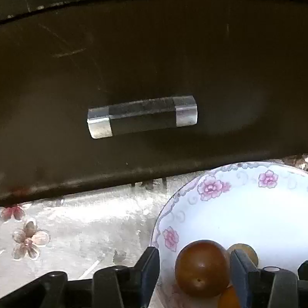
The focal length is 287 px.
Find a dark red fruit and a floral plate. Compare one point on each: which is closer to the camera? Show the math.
Dark red fruit: at (202, 268), depth ≈ 18.4 cm
Floral plate: at (274, 213), depth ≈ 25.7 cm
Compare the depths: 18.4 < 25.7
Closer to the camera: dark red fruit
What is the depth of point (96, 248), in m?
0.239
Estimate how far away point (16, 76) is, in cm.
18.4
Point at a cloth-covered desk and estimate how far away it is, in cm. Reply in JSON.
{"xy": [69, 229], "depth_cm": 24.9}
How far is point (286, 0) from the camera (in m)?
0.190
